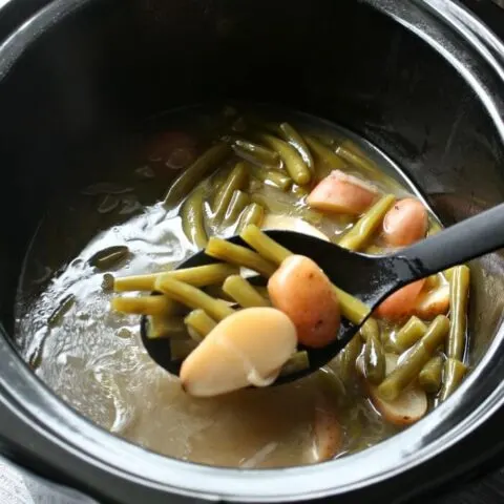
Given the peeled potato chunk at column 240, row 353 and the spot at pixel column 32, row 97, return the one closer to the camera.
A: the spot at pixel column 32, row 97 B: the peeled potato chunk at column 240, row 353
Answer:
B
Given the spot at pixel column 437, row 110 and the spot at pixel column 293, row 323, return the one closer to the camera.
A: the spot at pixel column 293, row 323 B: the spot at pixel column 437, row 110
Answer:
A
Tell me how far into the scene the red-skinned potato at column 306, row 300 sits, measured from the camera.
A: 23.3 centimeters B: 50.5 centimeters
Answer:
B
For this image, determine the depth of the spot at pixel column 60, row 44.
A: 57.6 centimeters B: 121.2 centimeters C: 83.6 centimeters
Answer:
A
